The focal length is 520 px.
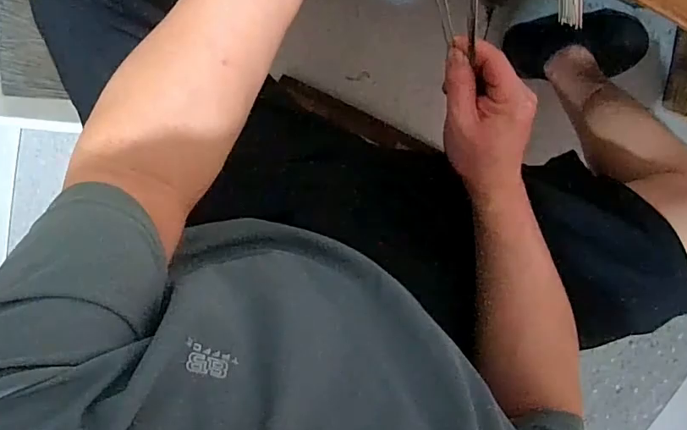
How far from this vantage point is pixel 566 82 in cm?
66.2

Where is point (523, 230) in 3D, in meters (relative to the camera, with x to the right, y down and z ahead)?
(0.150, 0.017, 0.412)

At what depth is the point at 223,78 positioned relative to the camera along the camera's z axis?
0.991 ft

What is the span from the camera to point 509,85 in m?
0.364

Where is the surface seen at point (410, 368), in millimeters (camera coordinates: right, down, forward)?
(45, 93, 311)

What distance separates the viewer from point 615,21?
0.741 m

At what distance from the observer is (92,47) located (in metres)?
0.382

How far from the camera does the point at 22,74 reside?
2.895 ft

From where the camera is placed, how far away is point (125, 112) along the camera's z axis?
0.288 m

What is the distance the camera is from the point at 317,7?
0.776 metres

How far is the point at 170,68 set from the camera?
290 millimetres
